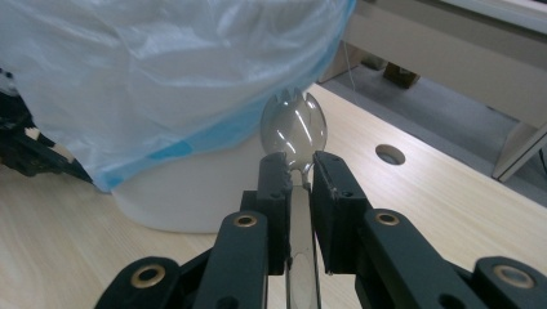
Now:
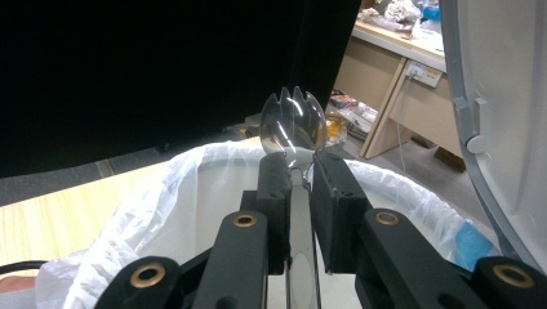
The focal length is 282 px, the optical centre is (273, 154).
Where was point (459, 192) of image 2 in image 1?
[405, 105]
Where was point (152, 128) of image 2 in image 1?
hidden
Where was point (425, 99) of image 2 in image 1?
[366, 13]
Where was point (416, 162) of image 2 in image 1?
[366, 83]
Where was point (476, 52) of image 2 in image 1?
out of view
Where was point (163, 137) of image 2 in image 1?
hidden
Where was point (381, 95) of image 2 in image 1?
hidden
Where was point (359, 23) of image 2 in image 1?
out of view
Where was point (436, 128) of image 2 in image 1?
[379, 41]
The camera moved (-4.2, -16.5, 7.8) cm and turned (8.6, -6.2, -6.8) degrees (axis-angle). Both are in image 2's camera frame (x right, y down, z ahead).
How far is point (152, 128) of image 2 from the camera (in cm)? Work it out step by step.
Same point in image 1: hidden, so can't triangulate
Depth by eye ≈ 126.7 cm
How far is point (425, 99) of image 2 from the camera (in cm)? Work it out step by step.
Same point in image 1: (366, 13)
Lens distortion: small
Without the rotation = (366, 13) rotated by (-8.6, 6.2, 6.8) degrees = (408, 71)
Parallax in y = 71 − 99 = -28 px
Pixels from centre = 71 − 154 = -83 px
Depth = (focal length × move down − pixels from centre × move ahead) ÷ parallax = (282 × (-16.5) − (-83) × 7.8) ÷ (-28) = (-4653 − (-647.4)) ÷ (-28) = -4005.6 ÷ (-28) = 143.1 cm
